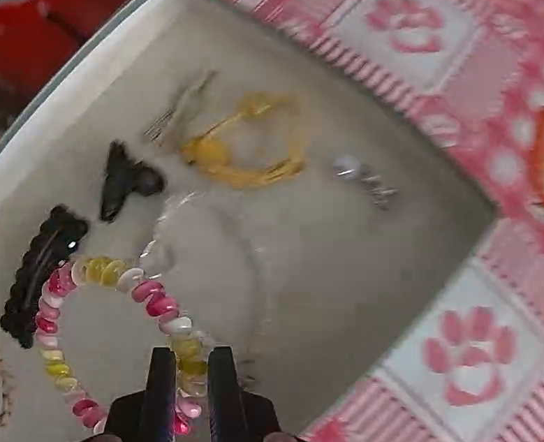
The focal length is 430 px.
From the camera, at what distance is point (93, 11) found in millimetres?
406

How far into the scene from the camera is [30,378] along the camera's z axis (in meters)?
0.192

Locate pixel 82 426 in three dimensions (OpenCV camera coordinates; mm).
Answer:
(-92, 103, 181)

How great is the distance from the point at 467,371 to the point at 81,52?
9.73 inches

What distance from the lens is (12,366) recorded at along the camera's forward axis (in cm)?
19.5

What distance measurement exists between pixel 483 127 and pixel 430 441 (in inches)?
5.95

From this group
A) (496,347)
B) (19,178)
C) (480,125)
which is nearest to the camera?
(496,347)

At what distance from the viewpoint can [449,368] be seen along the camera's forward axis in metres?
0.173

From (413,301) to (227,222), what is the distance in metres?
0.092

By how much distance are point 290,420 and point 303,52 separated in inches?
6.40

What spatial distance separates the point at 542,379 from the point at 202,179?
19.3 cm

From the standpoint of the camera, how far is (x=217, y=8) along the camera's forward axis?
0.202 m

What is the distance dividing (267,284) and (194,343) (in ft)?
0.231

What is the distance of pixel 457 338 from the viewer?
176mm

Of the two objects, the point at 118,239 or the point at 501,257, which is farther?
the point at 118,239

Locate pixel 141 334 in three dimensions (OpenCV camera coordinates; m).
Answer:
(-0.060, 0.053, 0.189)

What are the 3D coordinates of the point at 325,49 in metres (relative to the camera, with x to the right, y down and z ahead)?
(0.032, -0.093, 0.221)

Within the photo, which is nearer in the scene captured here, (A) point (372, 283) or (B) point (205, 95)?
(A) point (372, 283)

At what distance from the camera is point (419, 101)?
206 mm

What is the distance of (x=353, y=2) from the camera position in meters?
0.226

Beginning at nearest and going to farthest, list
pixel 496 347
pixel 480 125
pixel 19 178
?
pixel 496 347, pixel 480 125, pixel 19 178

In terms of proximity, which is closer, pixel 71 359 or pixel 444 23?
pixel 71 359

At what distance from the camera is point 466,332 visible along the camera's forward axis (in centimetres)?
17.6
